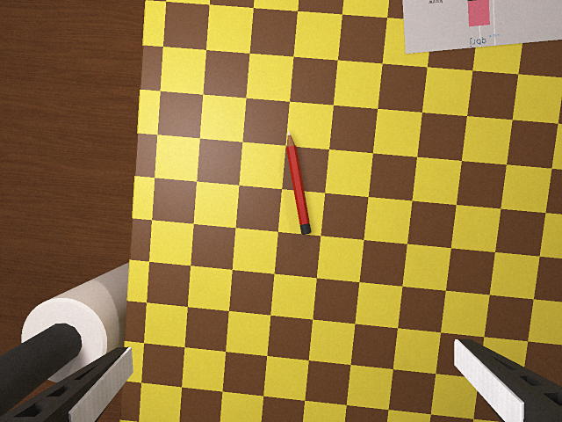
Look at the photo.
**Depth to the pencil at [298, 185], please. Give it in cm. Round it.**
39cm

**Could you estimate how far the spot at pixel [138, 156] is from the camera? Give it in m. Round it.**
0.40m

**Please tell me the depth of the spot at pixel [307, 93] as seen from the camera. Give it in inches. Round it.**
15in

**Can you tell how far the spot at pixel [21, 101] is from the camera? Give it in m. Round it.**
1.33m

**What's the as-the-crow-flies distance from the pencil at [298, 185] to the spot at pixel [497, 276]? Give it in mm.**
221mm

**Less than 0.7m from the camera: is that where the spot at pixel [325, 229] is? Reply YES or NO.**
YES

